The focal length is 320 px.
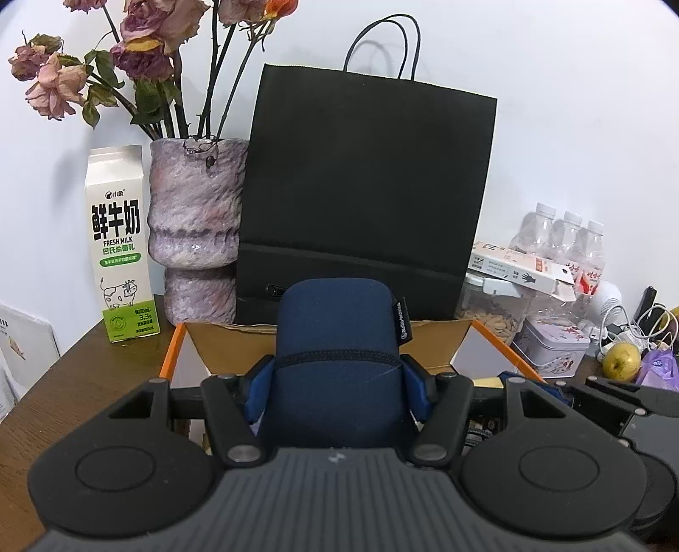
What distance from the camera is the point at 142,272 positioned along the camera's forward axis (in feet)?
1.055

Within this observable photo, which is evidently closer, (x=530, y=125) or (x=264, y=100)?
(x=264, y=100)

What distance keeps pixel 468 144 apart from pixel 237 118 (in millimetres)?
302

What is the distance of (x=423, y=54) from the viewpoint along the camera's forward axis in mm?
340

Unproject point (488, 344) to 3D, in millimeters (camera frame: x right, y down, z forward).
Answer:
(172, 70, 328)

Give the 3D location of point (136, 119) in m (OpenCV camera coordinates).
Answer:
(-0.225, -0.181, 0.264)

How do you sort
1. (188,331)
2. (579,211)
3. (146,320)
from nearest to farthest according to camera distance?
(188,331)
(146,320)
(579,211)

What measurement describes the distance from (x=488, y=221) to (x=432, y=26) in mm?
304

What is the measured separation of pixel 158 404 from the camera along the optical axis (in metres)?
0.076

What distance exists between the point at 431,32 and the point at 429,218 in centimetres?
28.4

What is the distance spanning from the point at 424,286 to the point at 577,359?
0.925 feet

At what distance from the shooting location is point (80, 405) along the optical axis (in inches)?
8.71

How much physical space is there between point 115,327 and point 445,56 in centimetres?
56.3

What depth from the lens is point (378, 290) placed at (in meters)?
0.169

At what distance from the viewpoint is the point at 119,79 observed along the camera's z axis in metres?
0.264

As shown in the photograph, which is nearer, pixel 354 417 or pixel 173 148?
pixel 354 417

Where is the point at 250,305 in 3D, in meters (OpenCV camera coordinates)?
(-0.102, 0.026, 0.358)

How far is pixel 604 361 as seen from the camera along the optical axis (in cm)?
36.7

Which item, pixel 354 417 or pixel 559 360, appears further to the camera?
pixel 559 360

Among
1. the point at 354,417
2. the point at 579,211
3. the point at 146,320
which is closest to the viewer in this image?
the point at 354,417

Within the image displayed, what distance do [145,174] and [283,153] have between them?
19.1 centimetres

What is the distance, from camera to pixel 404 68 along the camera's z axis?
0.352 m

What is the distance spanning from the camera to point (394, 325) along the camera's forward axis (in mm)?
159
